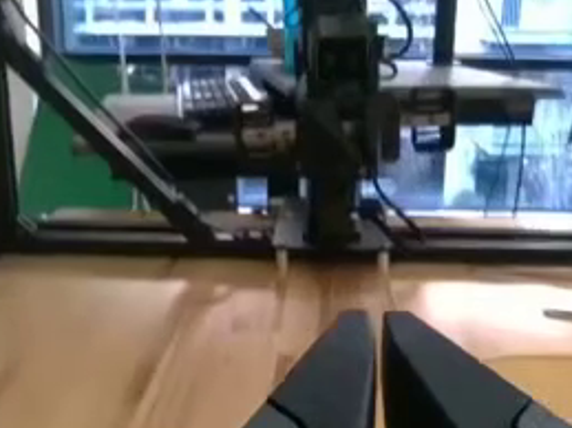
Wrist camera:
### Depth estimate for pixel (568, 38), please. Answer in a sentence.
Looking through the camera, pixel (568, 38) is about 133.1 inches away.

### What is the distance between pixel (365, 65) and pixel (85, 426), measured point to point? Answer in a sentence.
As the crow flies, pixel (365, 65) to pixel (85, 426) is 13.7 inches.

### Is pixel (380, 257) farther from the camera than pixel (365, 65), or is it the other way around? Answer in a sentence.
Out of pixel (380, 257) and pixel (365, 65), the one further from the camera is pixel (380, 257).

### What's the camera's distance to pixel (475, 285)? Answer in a sentence.
From the viewpoint of this photo, pixel (475, 285) is 26.7 inches away.

### Is it pixel (85, 426) or pixel (87, 305) that's closer to the camera? Answer in a sentence.
When pixel (85, 426) and pixel (87, 305) are compared by distance to the camera, the closer is pixel (85, 426).

